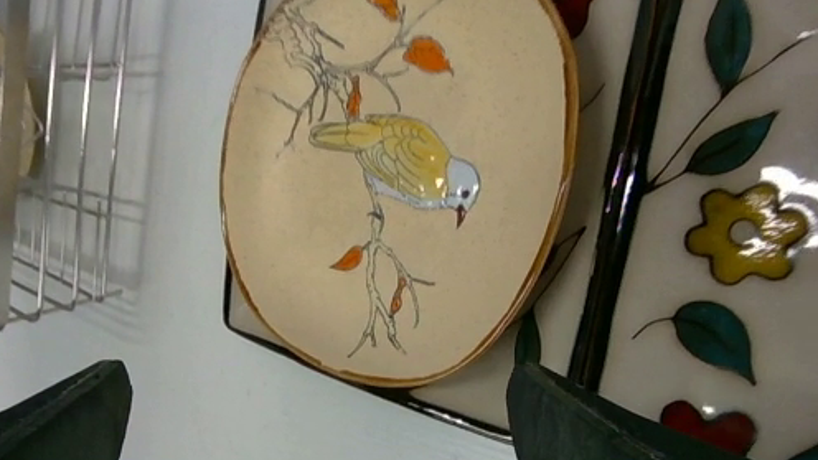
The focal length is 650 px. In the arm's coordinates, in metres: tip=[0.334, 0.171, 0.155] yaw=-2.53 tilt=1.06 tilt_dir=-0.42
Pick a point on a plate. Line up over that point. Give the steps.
Plate: at (403, 126)
Spot straight below the gripper: (561, 336)
Offset right in the picture ≈ -0.069 m
Offset up in the picture ≈ 0.091 m
Picture right, in the arm's axes = (cos(yaw), sin(yaw)) = (cos(-2.53), sin(-2.53)) = (-0.819, -0.574)
Picture up, in the arm's axes = (-sin(yaw), cos(yaw)) = (0.574, -0.819)
Move = offset right × picture right + offset up × picture up = -0.069 × (-0.819, -0.574) + 0.091 × (0.574, -0.819) = (0.109, -0.035) m
New position = tip + move = (0.334, 0.171) + (0.109, -0.035) = (0.443, 0.136) m
Distance to move = √(0.109² + (-0.035)²) = 0.114 m
Already lined up (within 0.02 m)? 0.114 ≥ 0.02, so no
